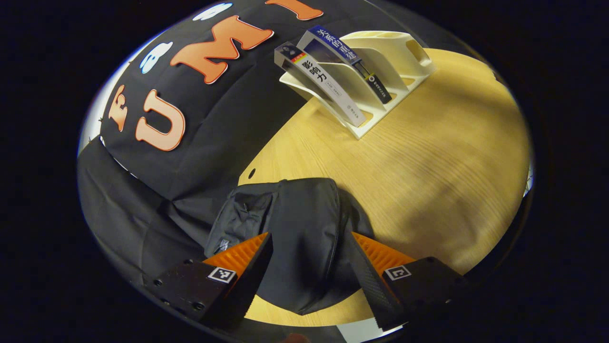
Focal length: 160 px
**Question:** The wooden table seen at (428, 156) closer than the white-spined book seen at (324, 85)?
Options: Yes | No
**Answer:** Yes

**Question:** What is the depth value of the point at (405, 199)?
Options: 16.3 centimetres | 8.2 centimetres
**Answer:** 16.3 centimetres

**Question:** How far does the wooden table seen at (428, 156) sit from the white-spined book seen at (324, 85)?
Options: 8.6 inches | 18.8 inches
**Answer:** 8.6 inches

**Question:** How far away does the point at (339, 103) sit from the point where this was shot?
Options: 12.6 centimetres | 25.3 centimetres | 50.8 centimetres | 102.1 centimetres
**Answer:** 25.3 centimetres

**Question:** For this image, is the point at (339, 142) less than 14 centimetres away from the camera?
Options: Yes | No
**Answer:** No

